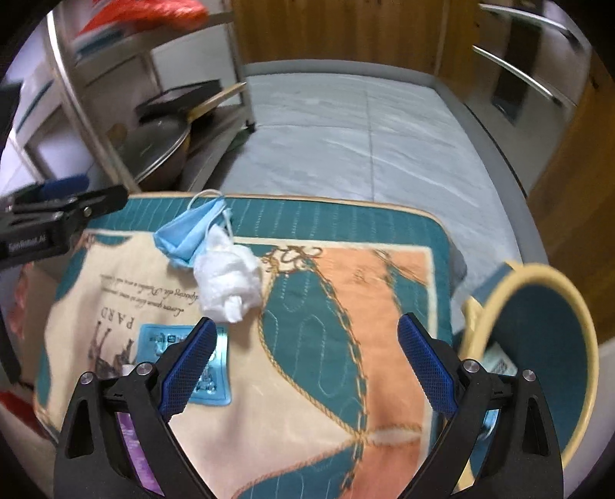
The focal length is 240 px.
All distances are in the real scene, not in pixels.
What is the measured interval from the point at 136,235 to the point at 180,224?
0.346ft

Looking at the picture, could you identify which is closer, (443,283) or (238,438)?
(238,438)

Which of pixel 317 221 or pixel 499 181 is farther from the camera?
pixel 499 181

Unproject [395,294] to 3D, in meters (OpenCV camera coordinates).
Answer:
(0.073, 0.034, 0.188)

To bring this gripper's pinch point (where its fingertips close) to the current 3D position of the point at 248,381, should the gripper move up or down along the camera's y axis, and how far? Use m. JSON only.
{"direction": "down", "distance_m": 0.063}

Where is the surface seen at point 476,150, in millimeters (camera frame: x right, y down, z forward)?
(656, -405, 685)

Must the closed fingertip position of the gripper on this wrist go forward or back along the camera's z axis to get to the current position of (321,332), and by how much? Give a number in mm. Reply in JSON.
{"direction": "forward", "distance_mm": 51}

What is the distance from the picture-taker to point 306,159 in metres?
0.652

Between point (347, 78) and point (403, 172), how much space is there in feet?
2.931

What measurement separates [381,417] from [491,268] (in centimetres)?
50.0

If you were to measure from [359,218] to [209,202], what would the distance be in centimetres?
15.1

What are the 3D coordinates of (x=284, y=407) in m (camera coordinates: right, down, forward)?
(-0.018, 0.116, 0.151)

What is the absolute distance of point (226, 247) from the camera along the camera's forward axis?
7.33 inches

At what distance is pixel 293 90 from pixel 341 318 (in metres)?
1.182

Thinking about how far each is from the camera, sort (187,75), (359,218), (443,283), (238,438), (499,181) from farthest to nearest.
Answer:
(187,75)
(499,181)
(359,218)
(443,283)
(238,438)

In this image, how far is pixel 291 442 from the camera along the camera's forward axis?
0.443 feet

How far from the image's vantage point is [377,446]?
126 mm

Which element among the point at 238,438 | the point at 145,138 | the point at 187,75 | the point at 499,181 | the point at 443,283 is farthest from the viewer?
the point at 187,75

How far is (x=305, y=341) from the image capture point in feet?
0.582

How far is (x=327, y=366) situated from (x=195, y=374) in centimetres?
11.0

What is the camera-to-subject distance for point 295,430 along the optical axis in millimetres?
140

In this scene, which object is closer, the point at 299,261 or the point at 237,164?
the point at 299,261

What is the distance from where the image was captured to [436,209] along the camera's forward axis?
0.539 metres

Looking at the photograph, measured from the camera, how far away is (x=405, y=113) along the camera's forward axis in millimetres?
818

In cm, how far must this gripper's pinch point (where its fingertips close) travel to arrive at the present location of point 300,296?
6.8

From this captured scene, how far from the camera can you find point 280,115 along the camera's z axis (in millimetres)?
816

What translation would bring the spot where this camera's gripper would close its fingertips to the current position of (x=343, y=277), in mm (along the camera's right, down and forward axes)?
(29, -16, 72)
